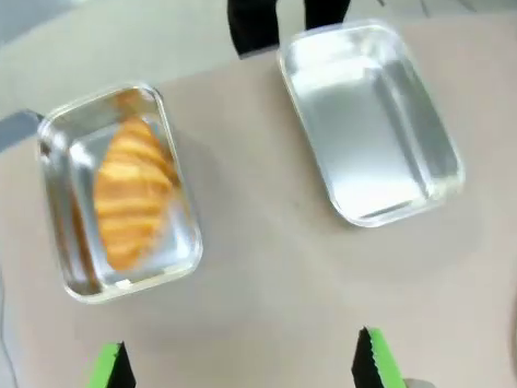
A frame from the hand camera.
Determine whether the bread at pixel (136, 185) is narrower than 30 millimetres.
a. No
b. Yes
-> a. No
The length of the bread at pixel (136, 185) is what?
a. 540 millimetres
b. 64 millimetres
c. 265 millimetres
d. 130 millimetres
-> d. 130 millimetres
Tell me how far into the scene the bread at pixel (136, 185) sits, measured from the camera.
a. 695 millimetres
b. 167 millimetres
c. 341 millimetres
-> c. 341 millimetres
